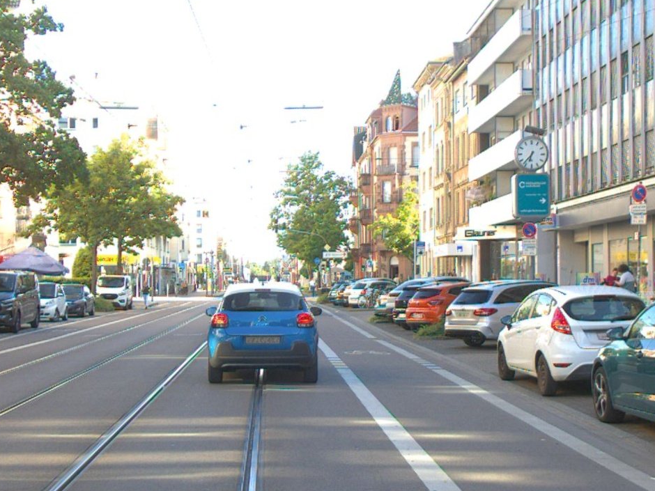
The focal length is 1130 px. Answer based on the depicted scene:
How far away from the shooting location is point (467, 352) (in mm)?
23767

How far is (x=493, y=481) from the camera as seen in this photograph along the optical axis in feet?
28.5

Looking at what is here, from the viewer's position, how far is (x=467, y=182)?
72087mm

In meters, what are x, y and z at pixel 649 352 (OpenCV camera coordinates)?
(3.23, 1.02, 11.35)

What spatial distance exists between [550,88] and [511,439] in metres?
41.5

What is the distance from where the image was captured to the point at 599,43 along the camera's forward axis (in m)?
43.1

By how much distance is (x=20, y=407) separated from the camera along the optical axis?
44.2ft

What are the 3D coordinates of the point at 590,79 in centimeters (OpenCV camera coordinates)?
(1028, -620, 4442)

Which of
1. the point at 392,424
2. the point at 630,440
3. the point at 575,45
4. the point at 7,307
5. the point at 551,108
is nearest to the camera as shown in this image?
the point at 630,440

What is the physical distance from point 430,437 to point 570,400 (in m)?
3.93

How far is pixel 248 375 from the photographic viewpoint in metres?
17.9

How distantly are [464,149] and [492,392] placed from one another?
59092 millimetres

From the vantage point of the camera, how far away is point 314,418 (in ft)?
40.6

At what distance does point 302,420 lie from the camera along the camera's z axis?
1221 centimetres

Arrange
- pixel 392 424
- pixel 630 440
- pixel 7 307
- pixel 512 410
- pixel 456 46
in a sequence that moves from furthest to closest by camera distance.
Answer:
pixel 456 46, pixel 7 307, pixel 512 410, pixel 392 424, pixel 630 440

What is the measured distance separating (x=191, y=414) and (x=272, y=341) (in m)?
3.76

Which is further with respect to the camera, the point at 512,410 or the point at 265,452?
the point at 512,410

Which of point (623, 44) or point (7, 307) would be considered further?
point (623, 44)

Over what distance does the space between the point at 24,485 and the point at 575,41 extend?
41.7 metres

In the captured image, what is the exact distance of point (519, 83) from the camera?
54.0 m

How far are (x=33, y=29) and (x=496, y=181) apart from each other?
31559mm

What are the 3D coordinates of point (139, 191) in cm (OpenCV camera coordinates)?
(-1051, -287, 6265)

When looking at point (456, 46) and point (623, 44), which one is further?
point (456, 46)
